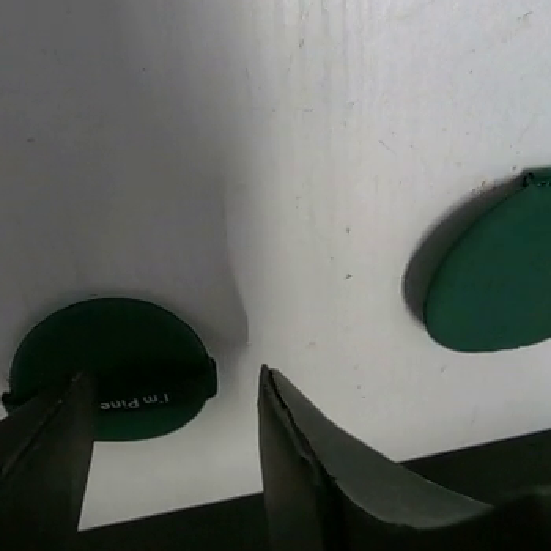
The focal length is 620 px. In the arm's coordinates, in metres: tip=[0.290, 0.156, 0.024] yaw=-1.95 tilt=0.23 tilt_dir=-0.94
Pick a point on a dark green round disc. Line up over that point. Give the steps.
Dark green round disc: pixel (542, 257)
Where the gripper would land: (173, 360)
Gap right in the picture ≈ 0.087 m
Gap up in the picture ≈ 0.026 m
Picture right, in the arm's axes = (cos(yaw), sin(yaw)) = (cos(-1.95), sin(-1.95)) = (-0.370, -0.929)
Picture up, in the arm's axes = (-sin(yaw), cos(yaw)) = (0.929, -0.370)
Move = gap right * picture right + gap up * picture up = 0.087 * (-0.370, -0.929) + 0.026 * (0.929, -0.370) = (-0.008, -0.090) m
New position = tip + move = (0.290, 0.156) + (-0.008, -0.090) = (0.282, 0.066) m
Length of the move = sqrt((-0.008)^2 + (-0.090)^2) = 0.090 m
Lined up before the move (within 0.02 m)? 0.090 >= 0.02, so no
